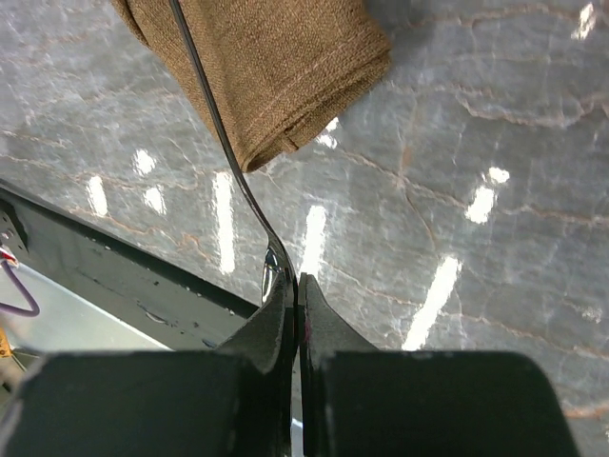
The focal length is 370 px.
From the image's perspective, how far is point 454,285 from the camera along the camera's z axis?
7.23 inches

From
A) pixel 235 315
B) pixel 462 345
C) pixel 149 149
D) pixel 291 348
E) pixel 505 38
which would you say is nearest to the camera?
pixel 291 348

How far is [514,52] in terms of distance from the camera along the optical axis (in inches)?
4.73

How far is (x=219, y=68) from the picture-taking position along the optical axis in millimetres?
139

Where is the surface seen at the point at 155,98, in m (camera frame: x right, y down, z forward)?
(-0.081, -0.072, 0.203)

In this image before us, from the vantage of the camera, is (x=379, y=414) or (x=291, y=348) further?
(x=291, y=348)

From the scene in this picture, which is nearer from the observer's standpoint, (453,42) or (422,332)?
(453,42)

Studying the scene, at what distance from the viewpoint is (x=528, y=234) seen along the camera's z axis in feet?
0.50

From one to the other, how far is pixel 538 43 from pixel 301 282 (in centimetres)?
10.9

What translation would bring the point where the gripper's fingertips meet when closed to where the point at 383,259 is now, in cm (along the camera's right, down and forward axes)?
(4.4, -0.5, 4.6)

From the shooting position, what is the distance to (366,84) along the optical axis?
0.435ft

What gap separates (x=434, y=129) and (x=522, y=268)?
0.07m

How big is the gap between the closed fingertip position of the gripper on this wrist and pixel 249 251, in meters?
0.10

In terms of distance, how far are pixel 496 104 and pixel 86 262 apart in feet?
1.25

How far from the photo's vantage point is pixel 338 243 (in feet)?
0.67

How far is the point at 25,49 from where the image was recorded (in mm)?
230

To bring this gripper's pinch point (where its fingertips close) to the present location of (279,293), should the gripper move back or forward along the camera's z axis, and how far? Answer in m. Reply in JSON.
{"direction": "back", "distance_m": 0.031}

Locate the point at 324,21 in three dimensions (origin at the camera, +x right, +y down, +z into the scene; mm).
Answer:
(7, -65, 115)

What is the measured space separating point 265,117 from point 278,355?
94 millimetres

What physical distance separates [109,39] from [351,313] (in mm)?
205

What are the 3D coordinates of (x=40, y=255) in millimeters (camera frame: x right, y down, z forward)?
(-294, 29, 412)

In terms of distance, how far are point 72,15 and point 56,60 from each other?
0.127 feet

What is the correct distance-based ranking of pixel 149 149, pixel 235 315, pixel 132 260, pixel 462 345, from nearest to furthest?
pixel 462 345
pixel 149 149
pixel 235 315
pixel 132 260

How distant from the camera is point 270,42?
12.5cm

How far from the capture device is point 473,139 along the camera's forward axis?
141 millimetres

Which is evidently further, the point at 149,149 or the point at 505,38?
the point at 149,149

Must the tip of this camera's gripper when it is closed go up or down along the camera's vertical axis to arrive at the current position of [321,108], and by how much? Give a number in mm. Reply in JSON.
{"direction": "up", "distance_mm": 64}
